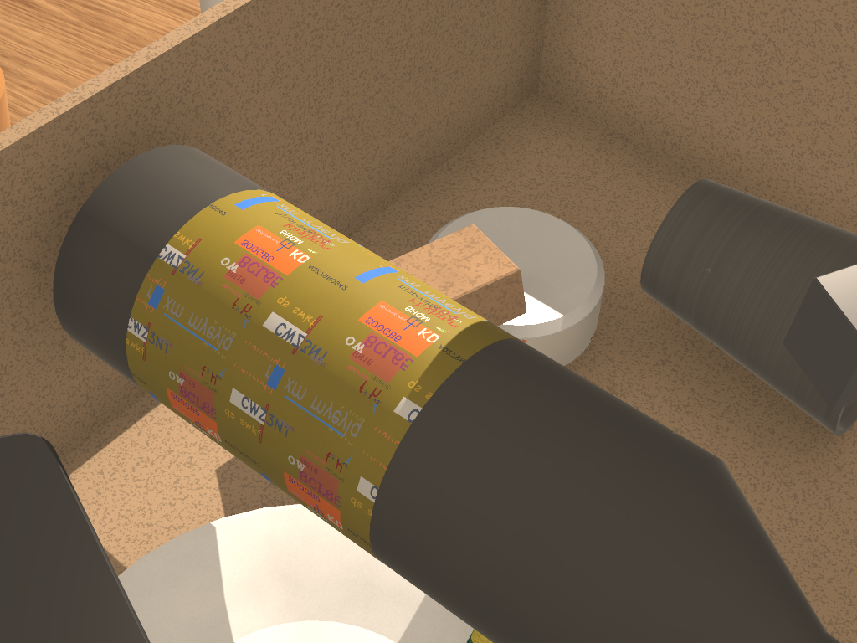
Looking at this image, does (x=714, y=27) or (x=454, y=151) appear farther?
(x=454, y=151)

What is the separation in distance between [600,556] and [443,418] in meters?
0.065

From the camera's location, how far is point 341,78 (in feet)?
1.988

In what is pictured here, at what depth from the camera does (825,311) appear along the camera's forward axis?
1.639ft

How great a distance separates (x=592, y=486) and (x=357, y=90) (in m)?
0.284

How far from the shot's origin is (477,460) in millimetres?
408

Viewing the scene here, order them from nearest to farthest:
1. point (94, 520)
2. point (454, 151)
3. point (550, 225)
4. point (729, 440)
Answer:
point (94, 520) → point (729, 440) → point (550, 225) → point (454, 151)

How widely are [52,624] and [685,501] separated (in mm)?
195

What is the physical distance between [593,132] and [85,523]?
1.306 ft

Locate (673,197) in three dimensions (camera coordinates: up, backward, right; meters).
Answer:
(0.065, -0.709, 0.128)

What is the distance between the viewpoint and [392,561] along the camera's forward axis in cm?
43.5

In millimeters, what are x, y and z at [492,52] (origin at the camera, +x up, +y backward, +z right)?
(139, -703, 33)

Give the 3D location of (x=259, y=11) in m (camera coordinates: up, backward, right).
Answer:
(0.123, -0.537, -0.067)

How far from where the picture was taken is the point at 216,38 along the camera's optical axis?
0.525m

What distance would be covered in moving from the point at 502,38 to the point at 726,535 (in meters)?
0.376

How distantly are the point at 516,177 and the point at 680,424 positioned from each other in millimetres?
177

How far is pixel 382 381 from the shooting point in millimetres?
426

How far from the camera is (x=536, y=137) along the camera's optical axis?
2.423 feet

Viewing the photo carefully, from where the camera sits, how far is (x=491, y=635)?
0.419 m

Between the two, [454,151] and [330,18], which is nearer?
[330,18]

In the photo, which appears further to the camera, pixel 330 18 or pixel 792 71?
pixel 792 71

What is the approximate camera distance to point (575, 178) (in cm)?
71.7

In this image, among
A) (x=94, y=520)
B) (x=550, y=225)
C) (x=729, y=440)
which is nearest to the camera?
(x=94, y=520)
